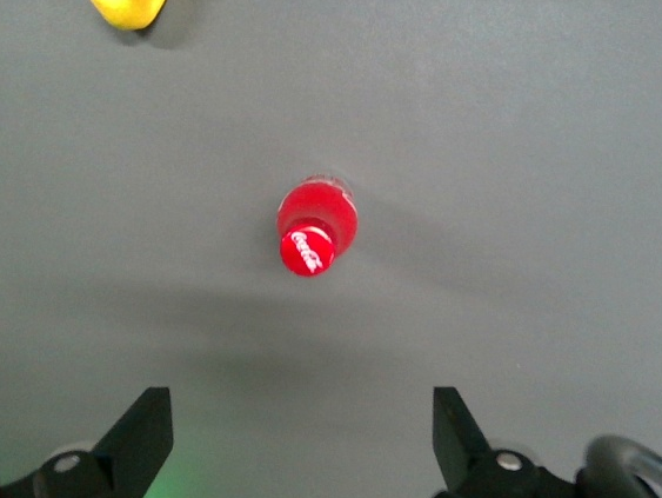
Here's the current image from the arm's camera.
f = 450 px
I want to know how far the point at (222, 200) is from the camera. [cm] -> 39.2 cm.
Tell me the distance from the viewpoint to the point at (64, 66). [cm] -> 36.8 cm.
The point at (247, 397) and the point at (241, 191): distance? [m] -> 0.196 m.
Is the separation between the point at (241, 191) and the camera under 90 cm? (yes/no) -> Yes.
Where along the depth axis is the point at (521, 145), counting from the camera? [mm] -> 381 mm.
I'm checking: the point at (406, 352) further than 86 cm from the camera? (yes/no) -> No.
